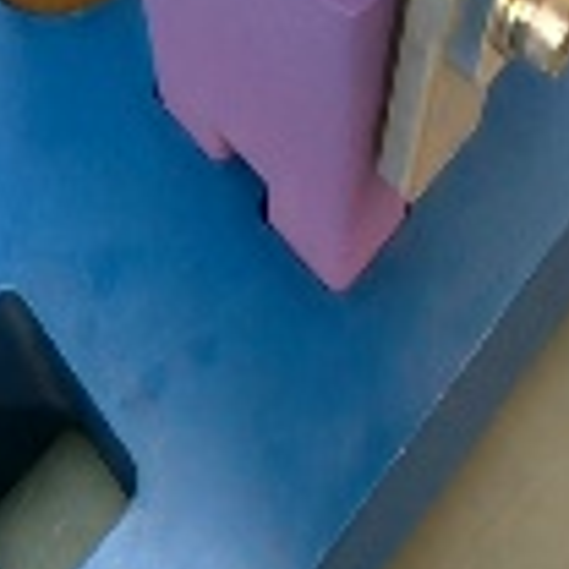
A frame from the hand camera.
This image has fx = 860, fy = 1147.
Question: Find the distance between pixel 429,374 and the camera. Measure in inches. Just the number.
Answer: 6.3

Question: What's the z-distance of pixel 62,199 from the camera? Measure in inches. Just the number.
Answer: 7.0

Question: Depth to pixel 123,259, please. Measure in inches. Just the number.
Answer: 6.7

